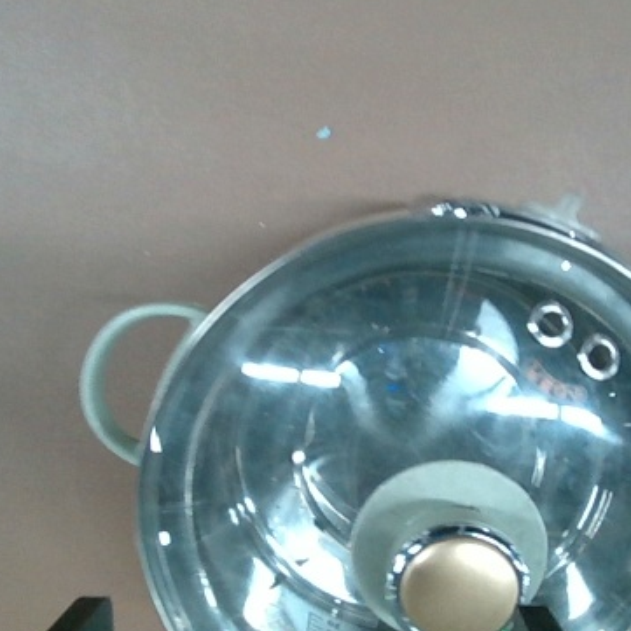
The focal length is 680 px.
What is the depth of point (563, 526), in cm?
32.0
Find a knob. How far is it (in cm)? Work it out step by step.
Location: (455, 588)
Edges: (405, 618), (513, 564)
Size in pixels = sqrt((513 - 405)^2 + (618 - 564)^2) = 121 px
Real size: about 3.7 cm
Depth = focal length * real size / size in pixels = 680 * 3.7 / 121 = 20.8 cm
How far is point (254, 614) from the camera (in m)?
0.30
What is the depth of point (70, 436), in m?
0.40
